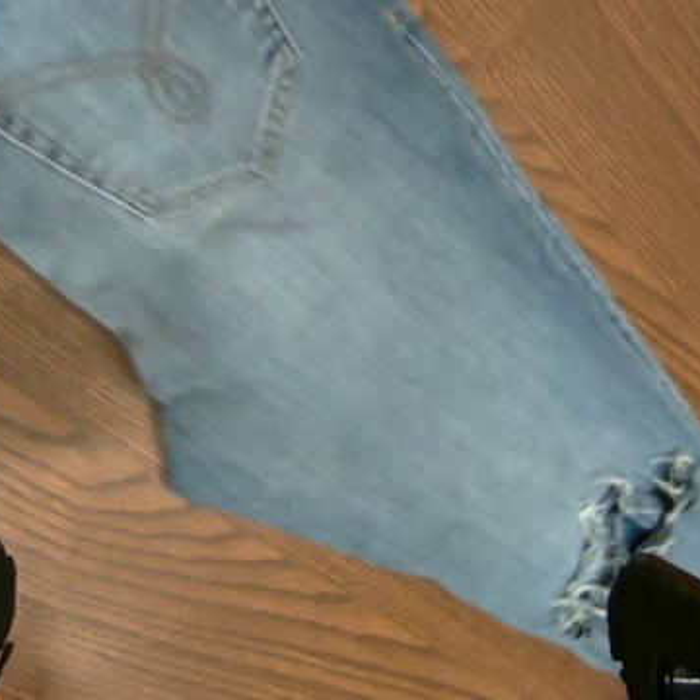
Operator: Swiping the back pocket away from the gripper: left or right, from the camera's view?
A. right
B. left
Robot: B.
Operator: Which way must the camera pan, right or left, for the back pocket to leave the frame without ever passing the middle?
A. right
B. left
Robot: A.
